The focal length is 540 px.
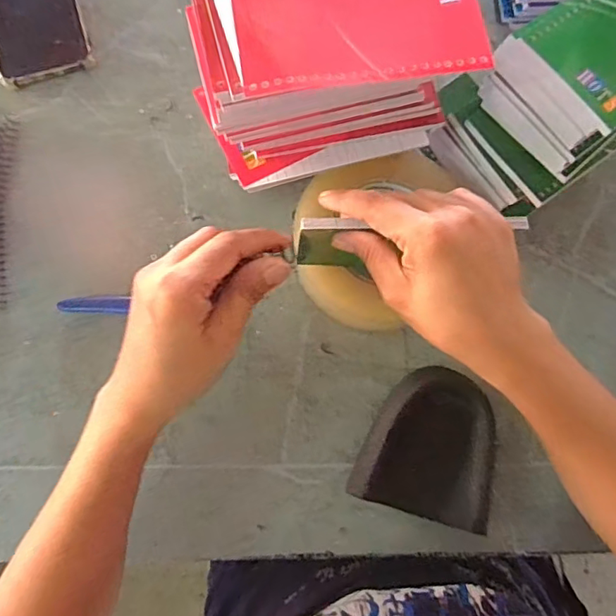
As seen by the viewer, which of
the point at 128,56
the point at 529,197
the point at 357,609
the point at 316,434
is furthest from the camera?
the point at 128,56

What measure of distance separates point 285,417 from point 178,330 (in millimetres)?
168

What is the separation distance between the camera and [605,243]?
0.444m

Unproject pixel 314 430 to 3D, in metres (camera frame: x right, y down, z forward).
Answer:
(0.005, 0.095, 0.415)

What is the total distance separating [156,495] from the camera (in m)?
0.406

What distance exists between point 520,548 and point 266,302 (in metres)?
0.268

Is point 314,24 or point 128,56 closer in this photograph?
point 314,24

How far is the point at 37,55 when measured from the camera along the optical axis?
454 mm

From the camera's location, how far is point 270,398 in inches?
16.45

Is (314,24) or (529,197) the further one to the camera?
(529,197)

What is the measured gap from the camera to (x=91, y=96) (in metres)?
0.457

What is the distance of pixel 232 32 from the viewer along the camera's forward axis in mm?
280

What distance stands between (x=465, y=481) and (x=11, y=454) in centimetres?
33.6

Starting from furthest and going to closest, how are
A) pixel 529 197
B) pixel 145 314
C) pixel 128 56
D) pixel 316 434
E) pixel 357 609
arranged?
pixel 128 56
pixel 316 434
pixel 529 197
pixel 357 609
pixel 145 314

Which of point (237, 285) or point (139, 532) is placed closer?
point (237, 285)

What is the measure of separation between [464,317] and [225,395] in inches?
8.55

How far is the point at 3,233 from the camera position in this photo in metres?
0.431

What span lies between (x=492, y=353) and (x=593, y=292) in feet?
0.717

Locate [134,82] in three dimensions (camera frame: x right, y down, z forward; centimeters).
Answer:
(-15.0, -19.5, 46.1)

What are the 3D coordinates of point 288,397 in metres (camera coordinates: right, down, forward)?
(-0.015, 0.069, 0.417)

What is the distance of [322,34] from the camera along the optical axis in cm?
27.9

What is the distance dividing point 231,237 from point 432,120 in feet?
0.573

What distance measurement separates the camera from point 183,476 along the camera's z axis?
0.408 meters
